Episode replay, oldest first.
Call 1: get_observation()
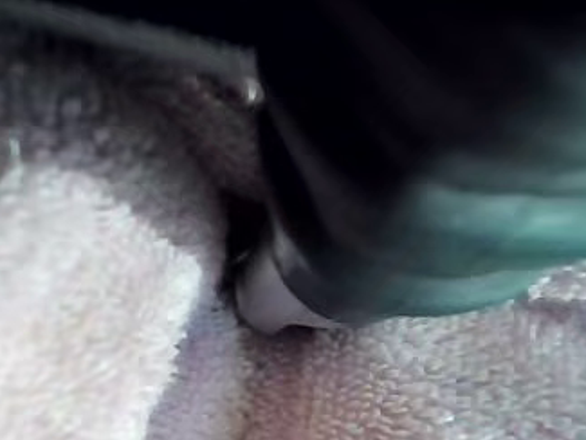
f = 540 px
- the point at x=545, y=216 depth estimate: 64mm
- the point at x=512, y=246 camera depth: 67mm
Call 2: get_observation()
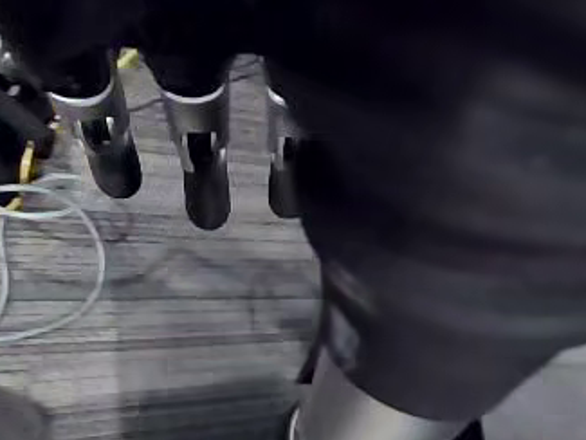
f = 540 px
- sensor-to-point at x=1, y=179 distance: 518mm
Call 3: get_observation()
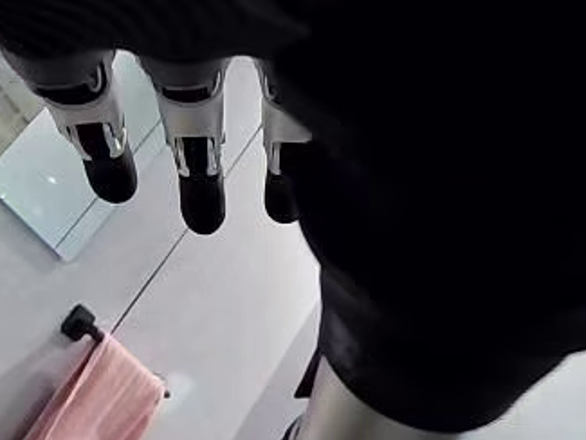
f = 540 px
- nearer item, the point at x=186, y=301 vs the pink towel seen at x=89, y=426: the pink towel seen at x=89, y=426
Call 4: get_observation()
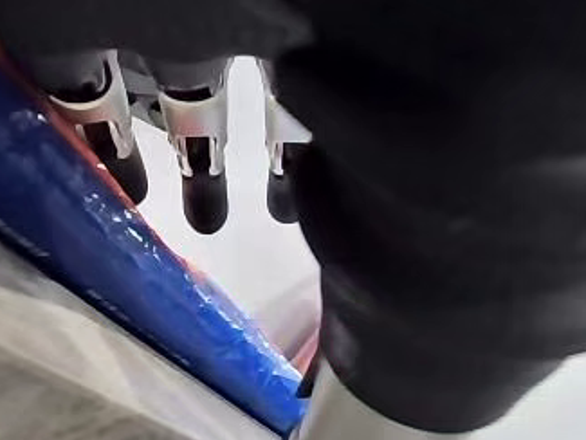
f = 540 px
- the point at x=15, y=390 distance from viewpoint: 64mm
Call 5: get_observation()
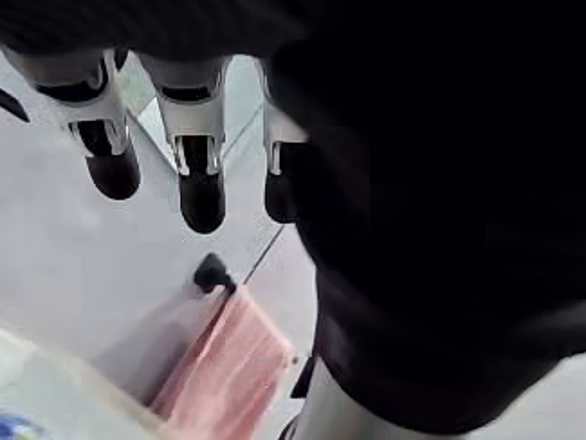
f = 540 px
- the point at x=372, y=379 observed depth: 70mm
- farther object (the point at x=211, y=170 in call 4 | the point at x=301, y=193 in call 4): the point at x=211, y=170 in call 4
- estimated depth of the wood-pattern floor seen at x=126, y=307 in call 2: 567mm
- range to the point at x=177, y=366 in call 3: 1192mm
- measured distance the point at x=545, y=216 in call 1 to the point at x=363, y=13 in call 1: 31mm
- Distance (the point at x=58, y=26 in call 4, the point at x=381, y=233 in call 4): 50mm
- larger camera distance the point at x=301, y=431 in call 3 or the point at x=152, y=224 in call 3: the point at x=152, y=224 in call 3
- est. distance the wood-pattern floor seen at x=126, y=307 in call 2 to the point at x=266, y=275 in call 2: 176mm
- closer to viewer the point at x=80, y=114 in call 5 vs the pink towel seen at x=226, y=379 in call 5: the point at x=80, y=114 in call 5
